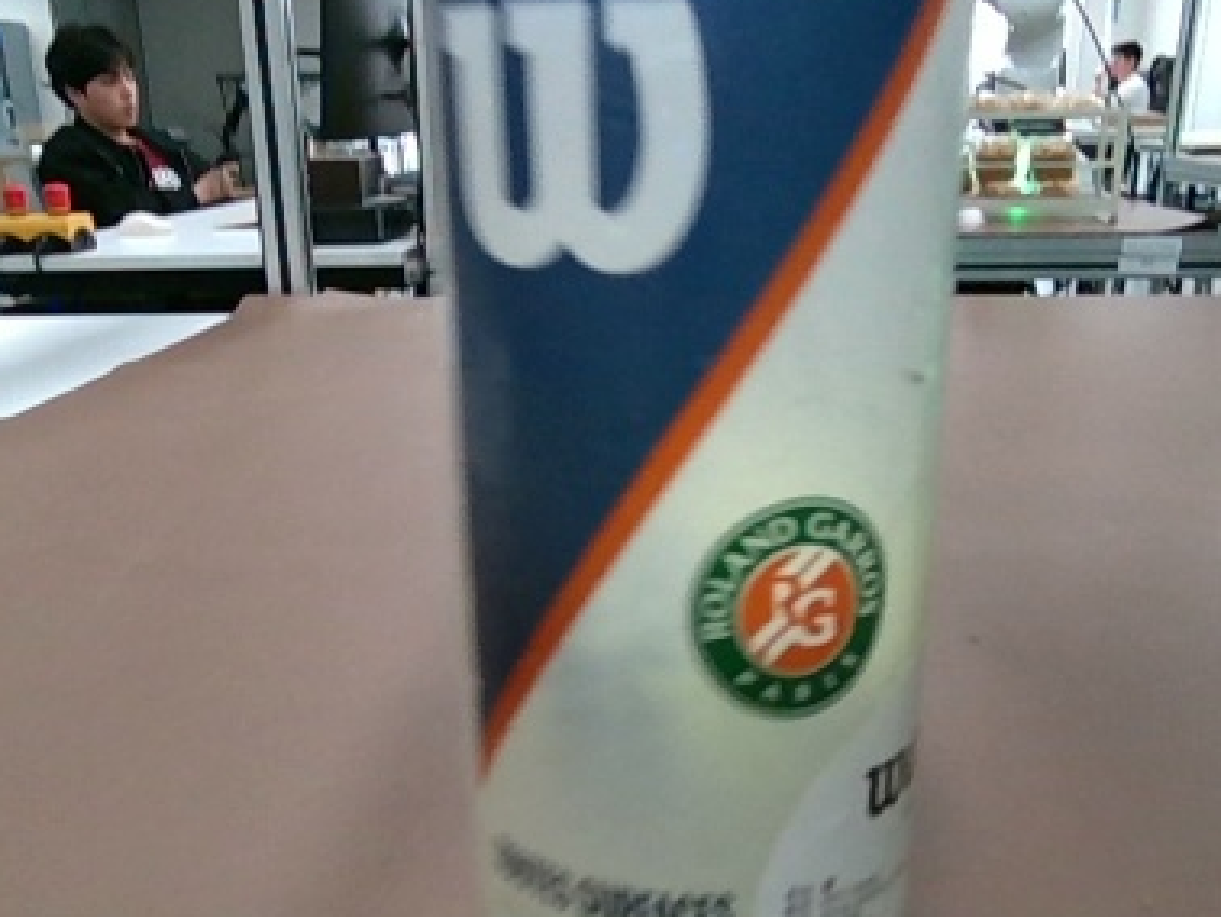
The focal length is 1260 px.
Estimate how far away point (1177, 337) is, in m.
0.945
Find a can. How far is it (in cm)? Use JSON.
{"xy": [692, 511], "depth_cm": 15.8}
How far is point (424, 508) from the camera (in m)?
0.595
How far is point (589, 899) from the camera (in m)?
0.185
